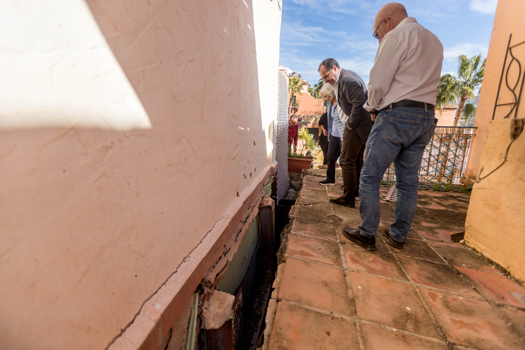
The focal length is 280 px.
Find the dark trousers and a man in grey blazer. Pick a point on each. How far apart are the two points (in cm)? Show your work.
Dark trousers: at (351, 162), depth ≈ 290.5 cm
Man in grey blazer: at (353, 122), depth ≈ 270.9 cm
Difference across the image ≈ 38.7 cm
Depth difference = 290.5 − 270.9 = 19.6 cm
Distance = √(difference across the image² + depth difference²) = √(38.7² + 19.6²) = 43.4 cm
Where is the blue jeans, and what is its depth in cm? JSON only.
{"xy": [406, 159], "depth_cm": 201.9}
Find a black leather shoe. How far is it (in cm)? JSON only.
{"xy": [359, 238], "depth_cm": 217.3}
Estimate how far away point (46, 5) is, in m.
0.862
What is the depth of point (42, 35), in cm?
86.3
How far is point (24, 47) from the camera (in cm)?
83.4
